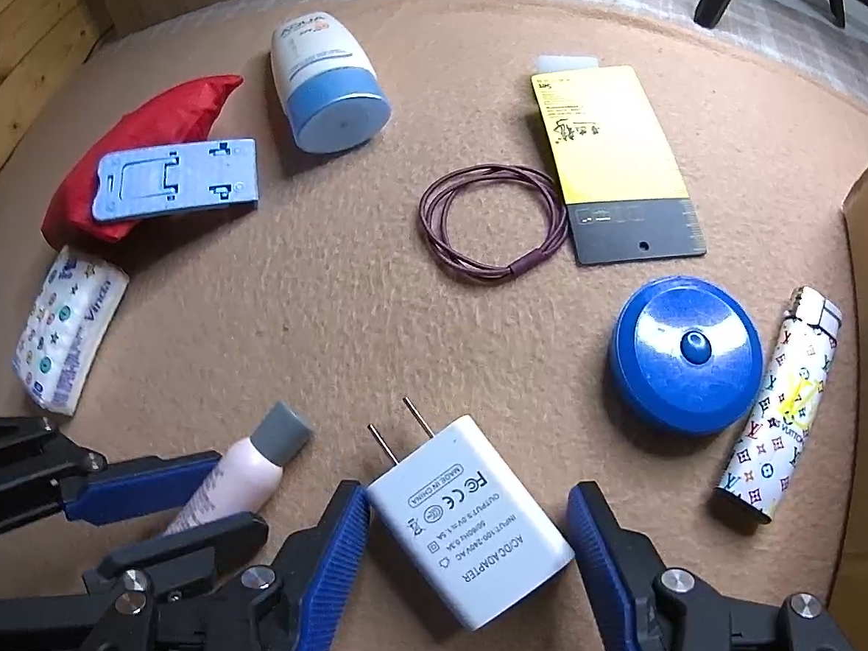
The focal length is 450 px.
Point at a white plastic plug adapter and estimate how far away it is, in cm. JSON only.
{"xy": [470, 525], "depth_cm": 10.7}
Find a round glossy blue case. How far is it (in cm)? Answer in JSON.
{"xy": [686, 356], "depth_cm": 12.1}
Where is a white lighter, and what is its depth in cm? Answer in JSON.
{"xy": [780, 407], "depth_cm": 11.6}
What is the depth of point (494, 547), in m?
0.105
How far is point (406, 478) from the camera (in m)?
0.112
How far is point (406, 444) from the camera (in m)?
0.138
